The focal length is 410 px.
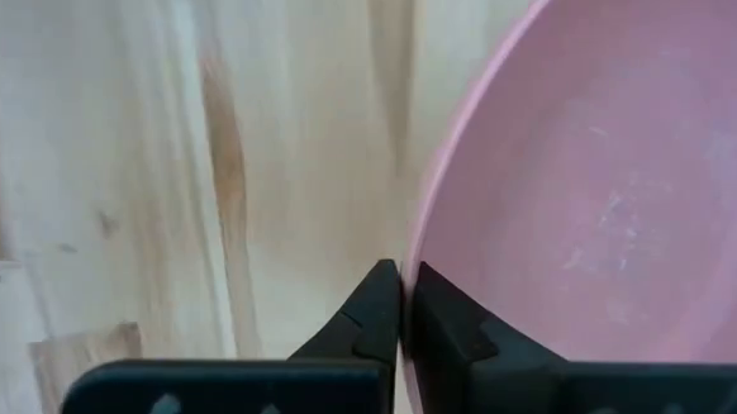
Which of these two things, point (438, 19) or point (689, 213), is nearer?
point (689, 213)

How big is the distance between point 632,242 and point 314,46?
0.180 metres

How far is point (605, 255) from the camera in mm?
141

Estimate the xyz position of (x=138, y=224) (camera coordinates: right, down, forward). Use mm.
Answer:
(-113, 9, 200)

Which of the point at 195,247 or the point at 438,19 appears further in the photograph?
the point at 438,19

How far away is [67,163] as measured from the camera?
0.187m

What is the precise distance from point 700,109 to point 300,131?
175 mm

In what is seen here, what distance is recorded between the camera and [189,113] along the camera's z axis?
20.5cm

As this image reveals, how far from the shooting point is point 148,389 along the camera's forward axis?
0.034 metres

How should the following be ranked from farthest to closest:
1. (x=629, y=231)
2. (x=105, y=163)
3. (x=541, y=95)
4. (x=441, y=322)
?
1. (x=105, y=163)
2. (x=629, y=231)
3. (x=541, y=95)
4. (x=441, y=322)

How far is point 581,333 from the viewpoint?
0.143 metres

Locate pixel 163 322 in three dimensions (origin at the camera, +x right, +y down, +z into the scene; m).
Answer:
(-0.105, 0.059, 0.209)

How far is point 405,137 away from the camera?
0.829 feet

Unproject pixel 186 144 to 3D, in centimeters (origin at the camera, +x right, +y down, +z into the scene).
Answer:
(-9.2, -3.1, 20.6)

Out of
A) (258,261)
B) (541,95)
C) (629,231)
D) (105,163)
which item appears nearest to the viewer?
(541,95)

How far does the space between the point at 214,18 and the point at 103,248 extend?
126mm

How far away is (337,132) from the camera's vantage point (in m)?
0.235

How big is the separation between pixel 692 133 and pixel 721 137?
1.2cm

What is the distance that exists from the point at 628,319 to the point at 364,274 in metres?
0.141

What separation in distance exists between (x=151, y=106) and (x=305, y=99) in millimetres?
77

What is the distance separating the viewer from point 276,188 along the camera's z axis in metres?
0.225

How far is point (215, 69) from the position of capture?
0.682ft

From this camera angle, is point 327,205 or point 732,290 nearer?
point 732,290
